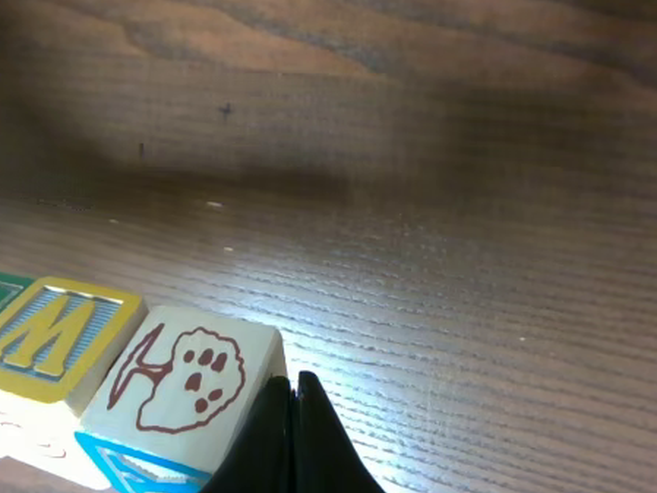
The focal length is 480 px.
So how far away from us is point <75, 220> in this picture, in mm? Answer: I'd say 185 millimeters.
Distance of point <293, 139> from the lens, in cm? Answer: 16.9 centimeters or so.
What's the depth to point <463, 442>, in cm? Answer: It's about 16.9 centimeters away.
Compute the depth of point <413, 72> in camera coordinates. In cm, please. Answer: Somewhere near 16.2 centimeters.
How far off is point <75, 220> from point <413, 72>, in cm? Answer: I'd say 14.2 centimeters.
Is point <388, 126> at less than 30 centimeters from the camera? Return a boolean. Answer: True
